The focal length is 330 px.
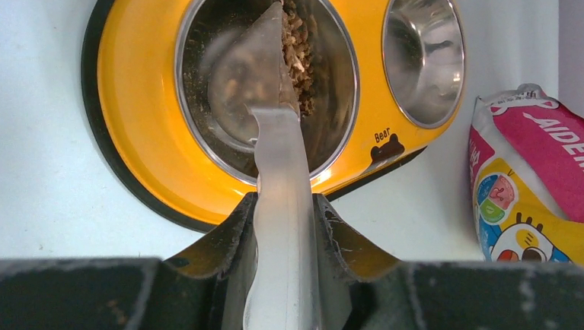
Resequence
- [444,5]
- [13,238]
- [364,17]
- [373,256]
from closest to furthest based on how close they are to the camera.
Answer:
1. [373,256]
2. [13,238]
3. [364,17]
4. [444,5]

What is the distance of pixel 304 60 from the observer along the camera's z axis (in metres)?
0.25

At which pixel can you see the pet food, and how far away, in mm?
(299,45), 240 mm

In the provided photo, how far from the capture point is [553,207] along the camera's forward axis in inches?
12.38

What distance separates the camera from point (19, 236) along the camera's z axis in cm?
17.3

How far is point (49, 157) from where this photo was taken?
0.584 ft

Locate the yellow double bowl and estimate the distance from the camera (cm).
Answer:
(135, 130), 18.7 cm

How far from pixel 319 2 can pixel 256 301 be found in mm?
198

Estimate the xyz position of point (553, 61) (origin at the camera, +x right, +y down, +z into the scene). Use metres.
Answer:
(0.514, -0.204, 0.632)

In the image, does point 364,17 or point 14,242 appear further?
point 364,17

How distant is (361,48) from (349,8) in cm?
3.0

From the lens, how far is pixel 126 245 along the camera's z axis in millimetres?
204

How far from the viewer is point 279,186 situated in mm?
127

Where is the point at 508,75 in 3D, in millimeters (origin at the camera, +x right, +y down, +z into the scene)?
(343, -142, 513)

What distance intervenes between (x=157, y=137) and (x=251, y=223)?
105 millimetres

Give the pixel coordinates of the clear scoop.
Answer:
(276, 167)

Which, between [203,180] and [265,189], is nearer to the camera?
[265,189]

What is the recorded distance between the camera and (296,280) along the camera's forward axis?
0.344 feet

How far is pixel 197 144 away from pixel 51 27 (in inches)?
3.95

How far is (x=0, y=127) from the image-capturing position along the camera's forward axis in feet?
0.54
